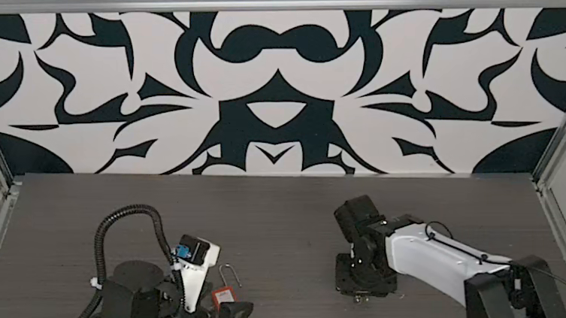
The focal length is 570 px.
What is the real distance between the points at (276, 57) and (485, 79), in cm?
41.1
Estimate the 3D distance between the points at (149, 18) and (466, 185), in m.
0.778
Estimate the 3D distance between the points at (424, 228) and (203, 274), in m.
0.302
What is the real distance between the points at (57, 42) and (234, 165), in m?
0.441
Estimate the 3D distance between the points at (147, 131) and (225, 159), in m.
0.178
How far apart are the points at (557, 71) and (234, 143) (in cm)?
65.0
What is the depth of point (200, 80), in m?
1.111
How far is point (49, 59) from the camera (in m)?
1.076
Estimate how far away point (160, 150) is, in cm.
123.9
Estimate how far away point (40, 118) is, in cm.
116.2
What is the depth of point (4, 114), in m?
1.159
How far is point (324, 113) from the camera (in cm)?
117.6
